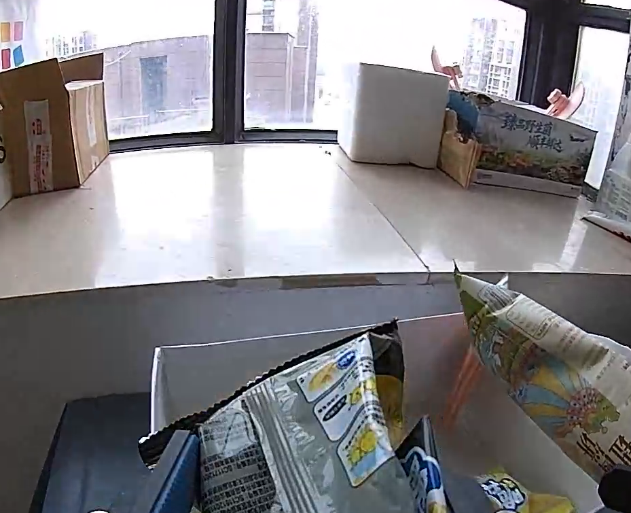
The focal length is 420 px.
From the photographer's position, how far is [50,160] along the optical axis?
0.549 metres

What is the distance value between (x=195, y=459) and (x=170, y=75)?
846mm

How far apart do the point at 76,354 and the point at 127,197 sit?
25.5 centimetres

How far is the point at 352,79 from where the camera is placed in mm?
682

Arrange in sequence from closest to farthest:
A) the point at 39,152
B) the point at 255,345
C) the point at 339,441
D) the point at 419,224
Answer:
the point at 339,441, the point at 255,345, the point at 419,224, the point at 39,152

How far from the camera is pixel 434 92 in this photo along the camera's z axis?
26.70 inches

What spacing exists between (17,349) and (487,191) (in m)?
0.706

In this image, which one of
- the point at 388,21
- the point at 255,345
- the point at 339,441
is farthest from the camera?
the point at 388,21

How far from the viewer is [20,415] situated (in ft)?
1.202

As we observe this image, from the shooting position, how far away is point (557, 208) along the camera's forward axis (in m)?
0.661

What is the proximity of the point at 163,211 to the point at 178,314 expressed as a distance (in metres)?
0.182

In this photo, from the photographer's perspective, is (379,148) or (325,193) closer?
(325,193)

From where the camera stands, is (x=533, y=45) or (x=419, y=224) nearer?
(x=419, y=224)

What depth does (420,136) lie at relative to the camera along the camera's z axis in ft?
2.350

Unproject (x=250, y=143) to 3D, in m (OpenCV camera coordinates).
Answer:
(-0.129, -0.235, 0.827)

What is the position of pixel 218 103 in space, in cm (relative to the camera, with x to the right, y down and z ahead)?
(-19.3, -31.9, 80.4)

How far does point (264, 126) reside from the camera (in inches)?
34.44

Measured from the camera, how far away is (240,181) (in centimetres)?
60.1

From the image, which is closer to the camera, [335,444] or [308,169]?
[335,444]

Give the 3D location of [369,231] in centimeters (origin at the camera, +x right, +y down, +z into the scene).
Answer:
(6.0, -2.9, 46.8)

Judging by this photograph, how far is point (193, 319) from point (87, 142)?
45.3 centimetres

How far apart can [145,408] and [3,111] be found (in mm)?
514

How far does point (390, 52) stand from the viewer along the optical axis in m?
0.845
